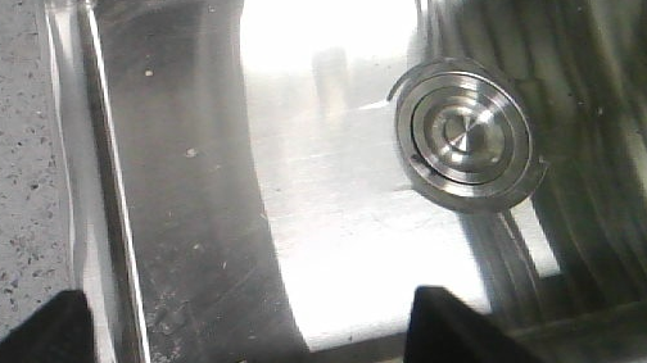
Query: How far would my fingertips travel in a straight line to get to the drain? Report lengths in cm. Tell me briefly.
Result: Estimated at 43.3 cm.
